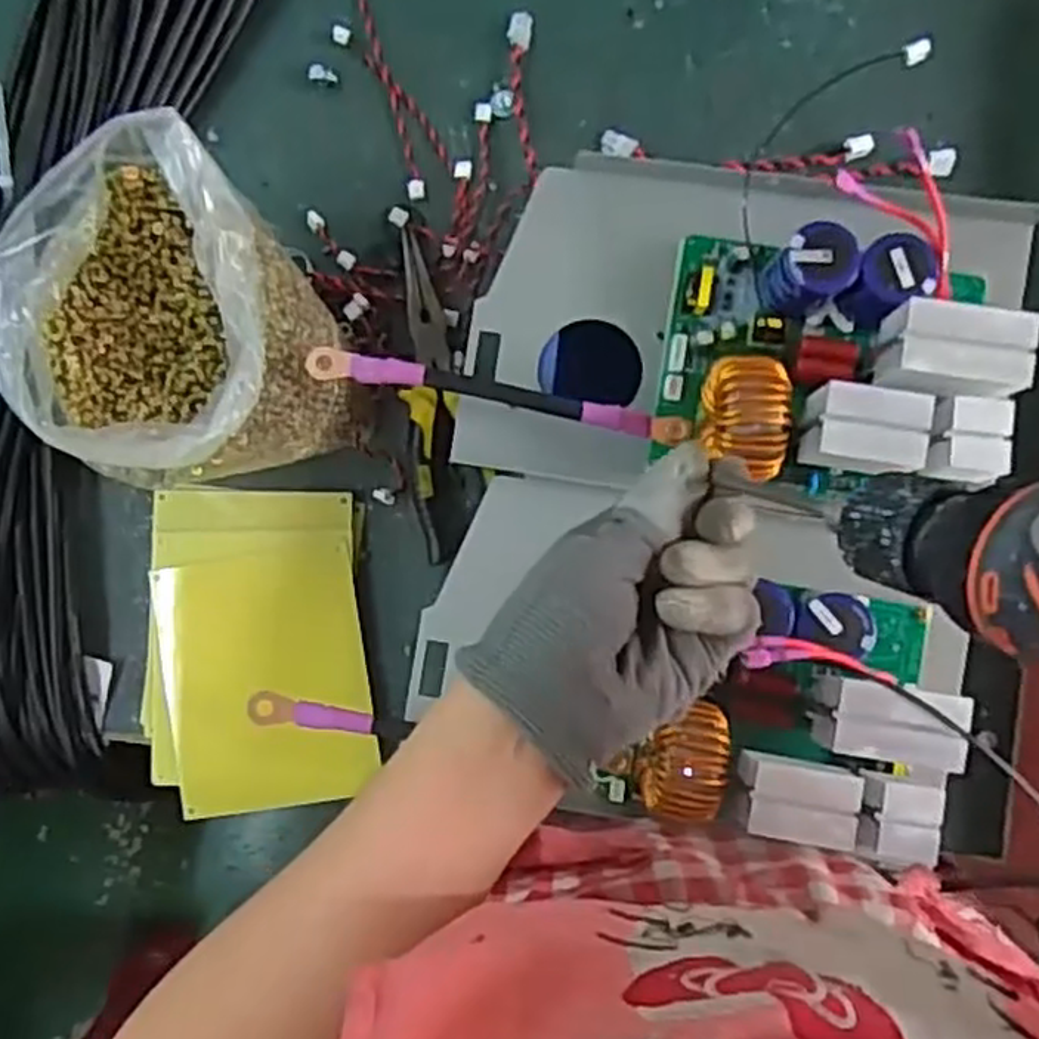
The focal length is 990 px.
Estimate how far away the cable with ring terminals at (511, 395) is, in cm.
49.9
